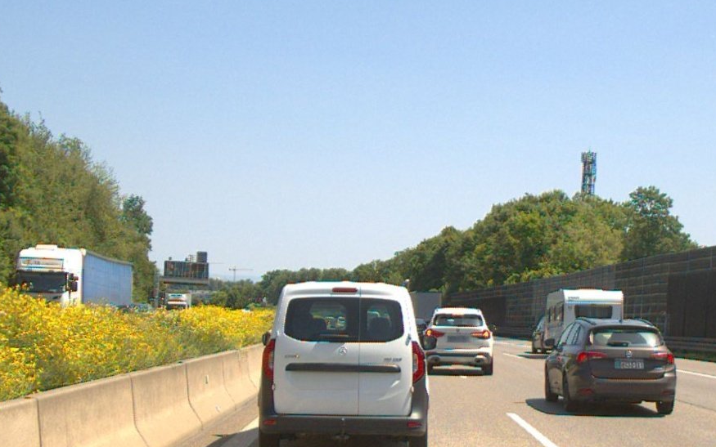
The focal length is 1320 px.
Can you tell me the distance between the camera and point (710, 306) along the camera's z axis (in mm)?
59563

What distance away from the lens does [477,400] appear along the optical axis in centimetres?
2343

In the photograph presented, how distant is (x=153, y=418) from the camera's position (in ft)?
45.8

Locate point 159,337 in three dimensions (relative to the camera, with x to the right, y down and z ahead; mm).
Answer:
(-2392, 1308, 15944)

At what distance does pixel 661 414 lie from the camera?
2032 cm

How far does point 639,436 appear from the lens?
54.0 feet

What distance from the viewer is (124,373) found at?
13263mm

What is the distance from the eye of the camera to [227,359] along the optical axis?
803 inches

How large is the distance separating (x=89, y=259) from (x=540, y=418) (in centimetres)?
4453

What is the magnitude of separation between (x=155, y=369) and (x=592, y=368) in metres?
7.97

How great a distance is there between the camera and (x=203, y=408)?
670 inches

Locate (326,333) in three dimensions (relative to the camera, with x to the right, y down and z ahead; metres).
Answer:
(-0.31, 1.00, 12.71)

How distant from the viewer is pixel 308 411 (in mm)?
12710

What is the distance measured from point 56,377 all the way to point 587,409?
1142 cm

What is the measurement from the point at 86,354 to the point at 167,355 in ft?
12.1

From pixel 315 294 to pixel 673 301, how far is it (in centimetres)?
5653

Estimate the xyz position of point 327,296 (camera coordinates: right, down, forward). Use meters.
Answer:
(-0.30, 0.68, 12.81)
